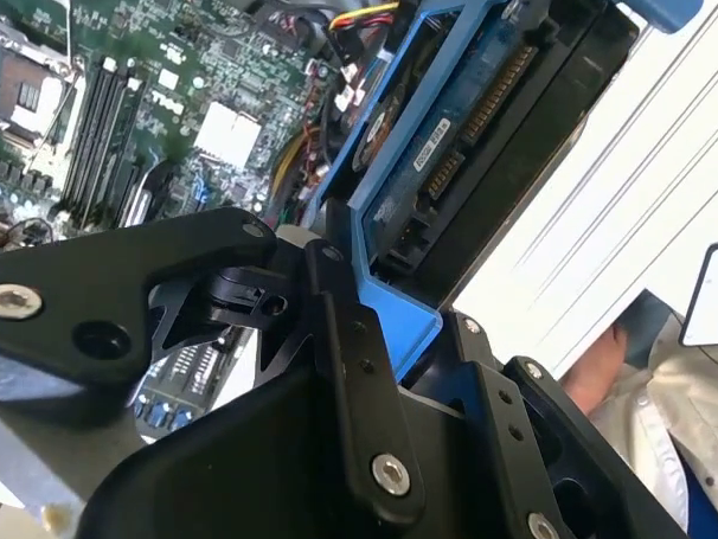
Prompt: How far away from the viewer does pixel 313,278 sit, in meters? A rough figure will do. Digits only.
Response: 0.10

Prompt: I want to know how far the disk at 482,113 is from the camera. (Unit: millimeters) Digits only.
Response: 117

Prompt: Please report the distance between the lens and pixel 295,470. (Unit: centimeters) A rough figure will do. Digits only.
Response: 7

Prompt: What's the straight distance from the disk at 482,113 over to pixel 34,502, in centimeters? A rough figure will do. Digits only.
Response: 12

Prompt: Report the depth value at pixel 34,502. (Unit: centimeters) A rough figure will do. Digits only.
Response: 6

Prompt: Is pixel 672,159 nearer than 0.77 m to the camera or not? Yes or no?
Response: Yes

